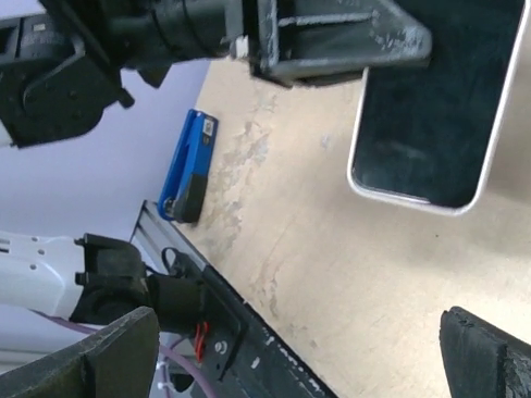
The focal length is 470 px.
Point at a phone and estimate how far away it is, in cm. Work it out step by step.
Location: (432, 108)
Edge pixels: (364, 77), (503, 112)
Apparent span = sqrt((503 - 364)^2 + (112 - 77)^2) = 143 px
Physical span ≈ 7.4 cm
Depth = focal length * physical span / apparent span = 470 * 7.4 / 143 = 24.3 cm
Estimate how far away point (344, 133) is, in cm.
42.3
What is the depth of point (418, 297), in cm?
33.0
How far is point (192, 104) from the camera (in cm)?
72.5
